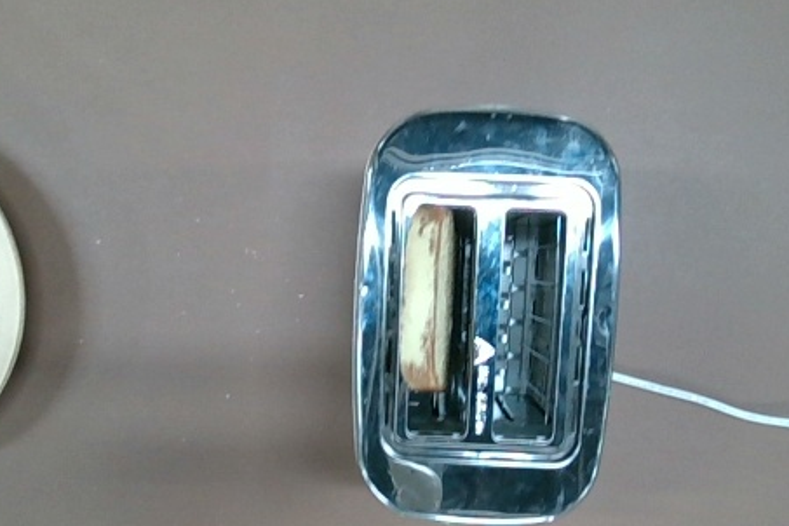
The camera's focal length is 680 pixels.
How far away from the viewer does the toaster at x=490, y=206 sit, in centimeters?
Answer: 38.9 cm from the camera.
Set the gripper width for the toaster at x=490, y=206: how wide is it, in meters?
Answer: About 0.154 m, judging by the image.
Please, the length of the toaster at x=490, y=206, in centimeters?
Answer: Looks like 24.7 cm.
